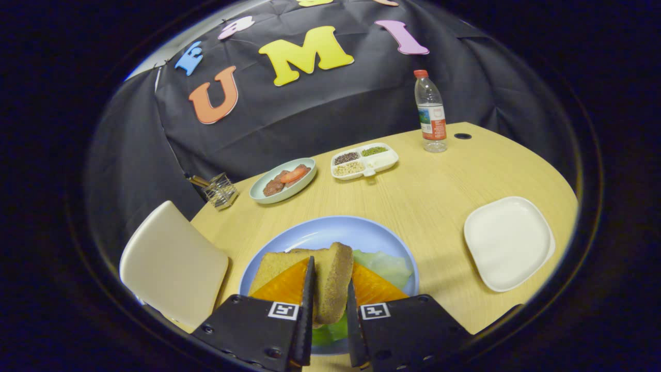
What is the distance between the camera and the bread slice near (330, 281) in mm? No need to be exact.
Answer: 101 millimetres
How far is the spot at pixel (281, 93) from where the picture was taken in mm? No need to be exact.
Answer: 545 millimetres
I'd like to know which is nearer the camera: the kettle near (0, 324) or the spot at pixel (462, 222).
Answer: I don't see the kettle anywhere in the frame.
